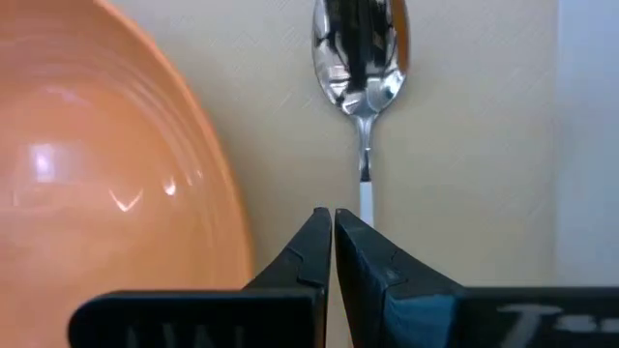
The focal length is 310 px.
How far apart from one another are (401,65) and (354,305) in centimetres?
9.7

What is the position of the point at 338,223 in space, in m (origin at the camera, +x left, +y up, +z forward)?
(-0.009, -0.014, 0.092)

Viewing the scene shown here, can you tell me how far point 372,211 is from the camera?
0.149 metres

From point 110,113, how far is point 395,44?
0.149 meters

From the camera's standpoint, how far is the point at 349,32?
0.421 ft

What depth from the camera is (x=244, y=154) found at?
0.156 meters

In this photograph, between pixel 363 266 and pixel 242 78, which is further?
pixel 242 78

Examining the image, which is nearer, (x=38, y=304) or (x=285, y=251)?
(x=285, y=251)

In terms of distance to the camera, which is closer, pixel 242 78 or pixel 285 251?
pixel 285 251

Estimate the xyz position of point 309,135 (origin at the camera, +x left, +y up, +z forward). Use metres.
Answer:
(0.000, 0.019, 0.151)

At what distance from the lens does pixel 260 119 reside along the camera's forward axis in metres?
0.154

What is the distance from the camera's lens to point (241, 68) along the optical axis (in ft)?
0.504

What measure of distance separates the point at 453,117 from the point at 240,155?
101 millimetres

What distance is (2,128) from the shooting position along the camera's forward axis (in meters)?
0.169

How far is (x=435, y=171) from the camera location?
0.144 m

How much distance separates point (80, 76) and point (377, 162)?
15.7 cm

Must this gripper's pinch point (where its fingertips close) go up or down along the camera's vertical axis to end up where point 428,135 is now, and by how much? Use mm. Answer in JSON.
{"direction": "up", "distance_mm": 36}

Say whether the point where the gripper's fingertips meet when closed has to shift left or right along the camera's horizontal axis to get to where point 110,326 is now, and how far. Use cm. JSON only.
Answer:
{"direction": "left", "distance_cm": 3.2}

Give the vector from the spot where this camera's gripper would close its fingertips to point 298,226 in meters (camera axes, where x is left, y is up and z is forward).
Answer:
(0.016, -0.007, 0.045)

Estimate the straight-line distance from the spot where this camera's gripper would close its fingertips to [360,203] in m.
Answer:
0.040

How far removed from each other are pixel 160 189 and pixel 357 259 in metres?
0.126

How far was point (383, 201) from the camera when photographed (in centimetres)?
15.2

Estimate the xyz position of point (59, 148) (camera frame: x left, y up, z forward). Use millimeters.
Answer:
(136, 14, 168)

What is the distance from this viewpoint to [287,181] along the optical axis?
0.154 m

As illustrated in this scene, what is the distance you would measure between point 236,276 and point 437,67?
0.131 metres
